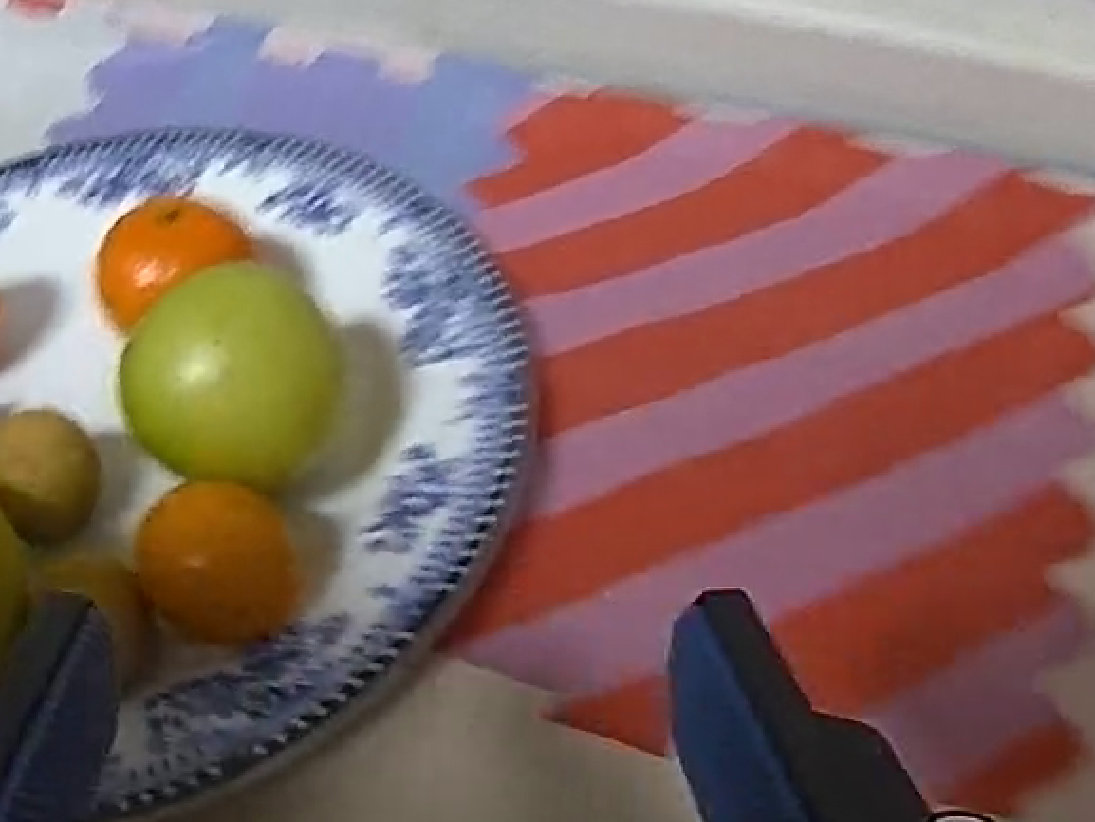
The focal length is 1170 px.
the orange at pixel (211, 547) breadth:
0.031 m.
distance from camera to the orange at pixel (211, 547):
0.212 m.
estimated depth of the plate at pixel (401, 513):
0.236 m.
